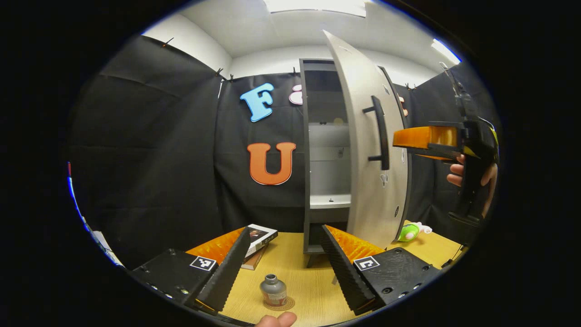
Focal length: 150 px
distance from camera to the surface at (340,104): 66.8 cm
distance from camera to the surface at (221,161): 85.4 cm
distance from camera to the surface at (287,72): 100.6 cm
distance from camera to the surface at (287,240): 68.2 cm
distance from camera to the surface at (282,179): 83.3 cm
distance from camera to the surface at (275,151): 86.8 cm
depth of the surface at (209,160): 81.7 cm
